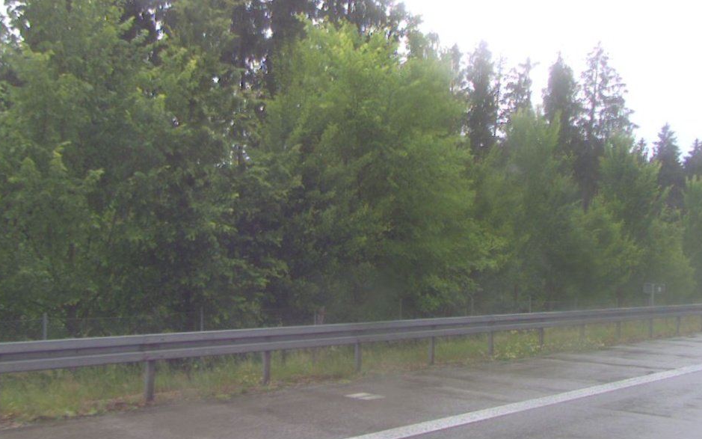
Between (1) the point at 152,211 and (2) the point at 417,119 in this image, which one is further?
(2) the point at 417,119

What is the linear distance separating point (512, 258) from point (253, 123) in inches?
390

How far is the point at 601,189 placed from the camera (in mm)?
26897

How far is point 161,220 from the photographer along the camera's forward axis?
1200 cm

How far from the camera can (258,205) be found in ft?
42.8

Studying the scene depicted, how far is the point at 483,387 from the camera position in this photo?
9907mm

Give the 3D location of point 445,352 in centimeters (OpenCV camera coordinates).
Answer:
(172, 241, 1428)

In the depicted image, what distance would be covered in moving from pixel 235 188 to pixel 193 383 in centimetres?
338

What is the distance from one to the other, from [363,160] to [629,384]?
6945mm

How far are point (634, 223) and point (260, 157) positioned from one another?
17623 mm

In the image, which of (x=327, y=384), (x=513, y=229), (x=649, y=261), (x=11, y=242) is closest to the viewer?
(x=327, y=384)

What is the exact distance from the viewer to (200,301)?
13131 mm

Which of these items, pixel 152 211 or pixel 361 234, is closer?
pixel 152 211

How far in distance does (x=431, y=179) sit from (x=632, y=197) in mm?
12180

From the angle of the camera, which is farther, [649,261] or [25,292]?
[649,261]

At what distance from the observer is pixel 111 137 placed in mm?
11847

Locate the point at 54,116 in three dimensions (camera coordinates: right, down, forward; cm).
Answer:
(-456, -156, 1100)

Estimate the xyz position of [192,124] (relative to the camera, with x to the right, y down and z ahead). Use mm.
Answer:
(-2613, -1510, 12084)

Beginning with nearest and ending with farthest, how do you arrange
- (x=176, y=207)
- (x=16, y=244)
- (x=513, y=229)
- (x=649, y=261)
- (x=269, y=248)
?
(x=16, y=244) → (x=176, y=207) → (x=269, y=248) → (x=513, y=229) → (x=649, y=261)

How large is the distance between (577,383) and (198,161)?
21.6ft

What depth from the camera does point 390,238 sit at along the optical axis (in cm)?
1653

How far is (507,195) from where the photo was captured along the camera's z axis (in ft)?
69.9

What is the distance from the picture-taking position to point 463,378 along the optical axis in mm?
10777
